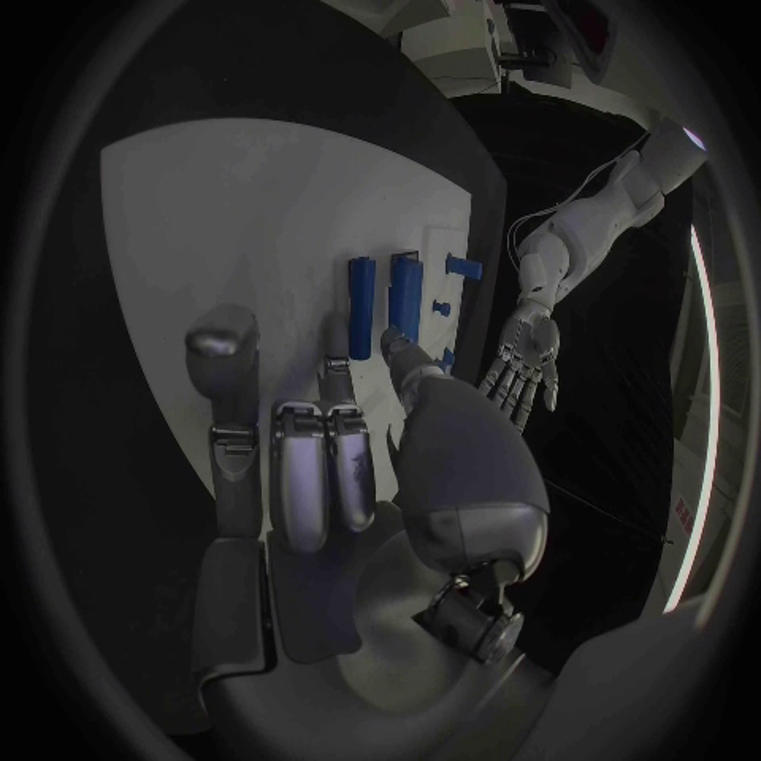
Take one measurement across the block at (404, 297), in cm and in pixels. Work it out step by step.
Actual size ≈ 2.4 cm
Edges: (388, 296), (420, 298)
Apparent size = sqrt((420 - 388)^2 + (298 - 296)^2) = 32 px
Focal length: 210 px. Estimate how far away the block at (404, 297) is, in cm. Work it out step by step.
Depth = focal length * actual size / apparent size = 210 * 2.4 / 32 = 15.8 cm
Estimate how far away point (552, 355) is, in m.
0.260
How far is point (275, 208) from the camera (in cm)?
8.7
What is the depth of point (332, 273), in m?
0.128
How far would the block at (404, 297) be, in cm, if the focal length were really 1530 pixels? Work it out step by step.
Depth = focal length * actual size / apparent size = 1530 * 2.4 / 32 = 114.8 cm
